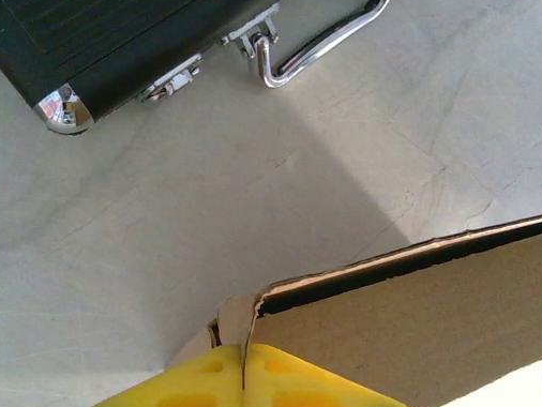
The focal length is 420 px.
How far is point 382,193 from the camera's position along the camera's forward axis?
0.28 meters

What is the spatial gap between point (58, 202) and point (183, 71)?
90 millimetres

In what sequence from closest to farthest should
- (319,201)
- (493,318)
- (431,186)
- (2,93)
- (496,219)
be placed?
1. (493,318)
2. (2,93)
3. (319,201)
4. (431,186)
5. (496,219)

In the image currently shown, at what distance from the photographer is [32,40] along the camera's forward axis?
0.424 feet

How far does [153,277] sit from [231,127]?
0.09 metres

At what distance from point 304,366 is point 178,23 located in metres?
0.12

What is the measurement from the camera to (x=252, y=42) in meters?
0.20

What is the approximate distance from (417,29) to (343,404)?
26.6cm

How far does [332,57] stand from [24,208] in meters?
0.19

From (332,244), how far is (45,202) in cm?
16.5

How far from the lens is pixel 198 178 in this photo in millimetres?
225

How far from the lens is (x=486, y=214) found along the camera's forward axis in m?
0.32

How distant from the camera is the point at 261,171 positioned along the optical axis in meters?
0.24

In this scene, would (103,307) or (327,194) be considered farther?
(327,194)

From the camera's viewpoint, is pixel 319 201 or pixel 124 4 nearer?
pixel 124 4

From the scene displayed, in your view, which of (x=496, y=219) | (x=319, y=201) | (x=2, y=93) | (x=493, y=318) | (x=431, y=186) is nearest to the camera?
(x=493, y=318)

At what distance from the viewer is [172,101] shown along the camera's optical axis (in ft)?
0.70

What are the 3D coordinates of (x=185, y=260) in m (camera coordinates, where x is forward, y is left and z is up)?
(0.227, 0.047, -0.031)

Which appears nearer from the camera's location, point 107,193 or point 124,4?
point 124,4

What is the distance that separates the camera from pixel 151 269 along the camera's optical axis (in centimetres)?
21.9

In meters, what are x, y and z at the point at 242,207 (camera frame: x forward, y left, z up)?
(0.237, 0.016, -0.002)

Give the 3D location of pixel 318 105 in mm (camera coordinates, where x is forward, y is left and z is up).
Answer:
(251, -28, 58)

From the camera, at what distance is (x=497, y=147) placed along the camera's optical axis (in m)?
0.32
